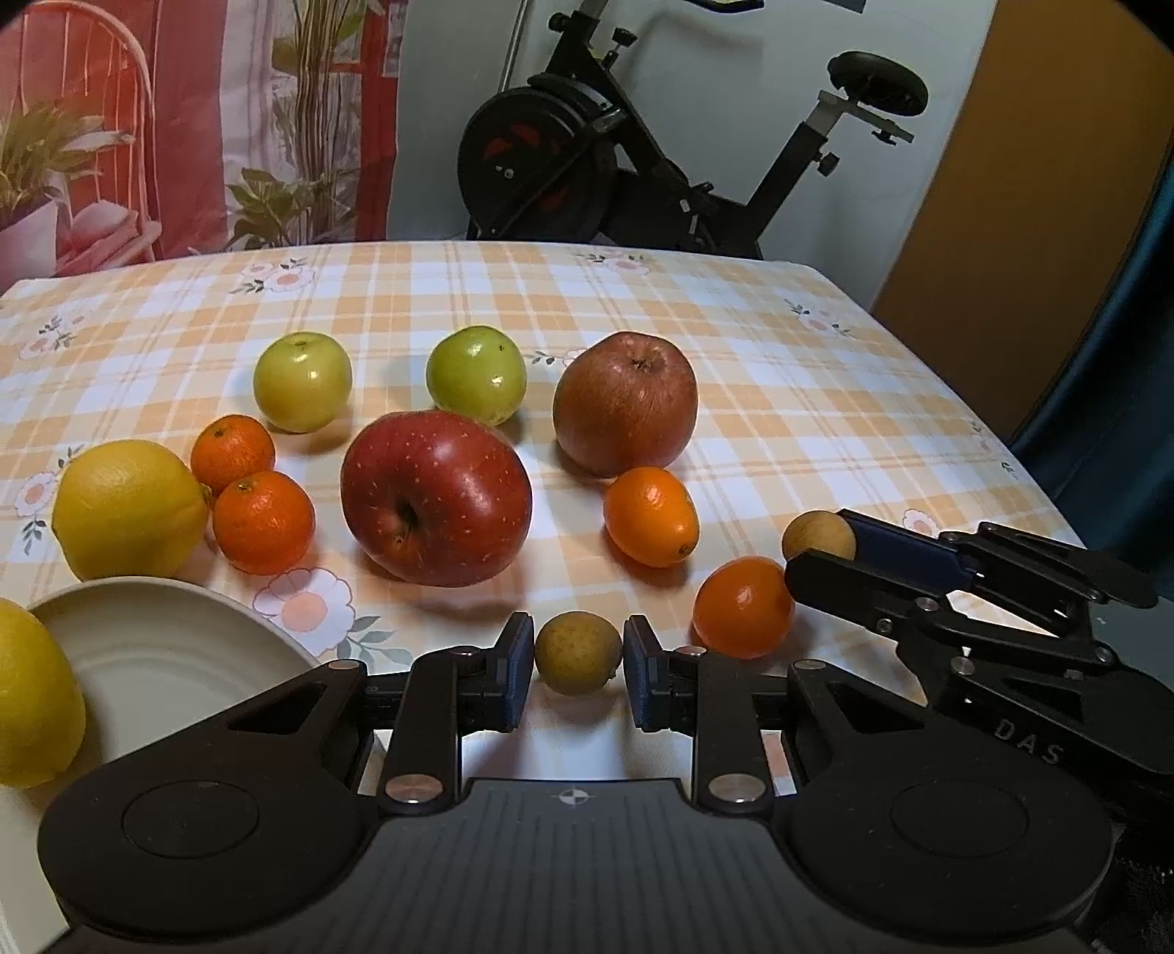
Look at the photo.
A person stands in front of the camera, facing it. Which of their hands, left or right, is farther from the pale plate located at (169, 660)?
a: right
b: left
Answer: b: left
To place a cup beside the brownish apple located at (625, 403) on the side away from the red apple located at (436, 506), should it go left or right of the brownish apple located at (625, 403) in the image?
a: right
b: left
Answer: a: right
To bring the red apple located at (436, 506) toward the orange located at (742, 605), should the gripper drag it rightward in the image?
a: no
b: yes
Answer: b: yes
